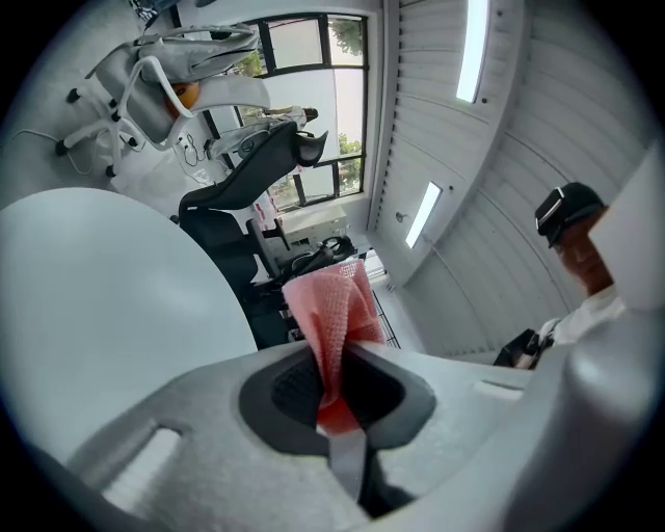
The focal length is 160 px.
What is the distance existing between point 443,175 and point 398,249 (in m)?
2.159

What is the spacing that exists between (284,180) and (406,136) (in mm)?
2262

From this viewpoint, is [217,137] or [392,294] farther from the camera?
[392,294]

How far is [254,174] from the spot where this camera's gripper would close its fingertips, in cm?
76.8

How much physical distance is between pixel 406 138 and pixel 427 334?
429.0 centimetres

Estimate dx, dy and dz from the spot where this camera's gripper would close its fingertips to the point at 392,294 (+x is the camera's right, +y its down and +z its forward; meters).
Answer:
(1.817, 0.916, 4.433)

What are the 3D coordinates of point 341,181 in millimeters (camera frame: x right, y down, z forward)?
(218, -1940, 3483)

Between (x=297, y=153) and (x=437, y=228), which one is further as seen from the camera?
(x=437, y=228)

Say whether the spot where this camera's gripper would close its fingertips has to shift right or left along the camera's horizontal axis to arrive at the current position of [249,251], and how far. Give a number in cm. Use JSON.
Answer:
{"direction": "left", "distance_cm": 31.0}

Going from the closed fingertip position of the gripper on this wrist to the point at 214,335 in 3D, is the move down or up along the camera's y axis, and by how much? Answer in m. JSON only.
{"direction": "down", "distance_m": 0.075}

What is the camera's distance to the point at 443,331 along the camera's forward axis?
2835mm

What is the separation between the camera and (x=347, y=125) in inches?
96.14

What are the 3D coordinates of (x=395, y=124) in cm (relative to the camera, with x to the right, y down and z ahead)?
(116.4, -256.0, 221.5)

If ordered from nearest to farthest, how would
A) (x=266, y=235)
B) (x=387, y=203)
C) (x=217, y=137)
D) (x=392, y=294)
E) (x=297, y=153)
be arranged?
(x=297, y=153)
(x=266, y=235)
(x=217, y=137)
(x=387, y=203)
(x=392, y=294)

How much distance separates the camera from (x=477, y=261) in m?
1.747

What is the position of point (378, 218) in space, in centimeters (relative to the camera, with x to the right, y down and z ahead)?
(134.0, -127.0, 432.7)

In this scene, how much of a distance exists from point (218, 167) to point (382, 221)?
383.5 centimetres

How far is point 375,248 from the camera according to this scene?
455.6 centimetres

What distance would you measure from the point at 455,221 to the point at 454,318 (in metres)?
1.802

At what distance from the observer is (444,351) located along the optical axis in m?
2.886

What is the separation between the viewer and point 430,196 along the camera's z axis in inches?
70.74

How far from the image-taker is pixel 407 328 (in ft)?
13.109

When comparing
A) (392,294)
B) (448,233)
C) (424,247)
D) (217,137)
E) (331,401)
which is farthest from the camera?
(392,294)

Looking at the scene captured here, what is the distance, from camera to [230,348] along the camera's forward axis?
0.250 metres

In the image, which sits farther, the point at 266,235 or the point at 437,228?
the point at 437,228

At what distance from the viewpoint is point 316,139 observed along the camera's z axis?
2.134 ft

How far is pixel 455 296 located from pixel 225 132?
4.464 meters
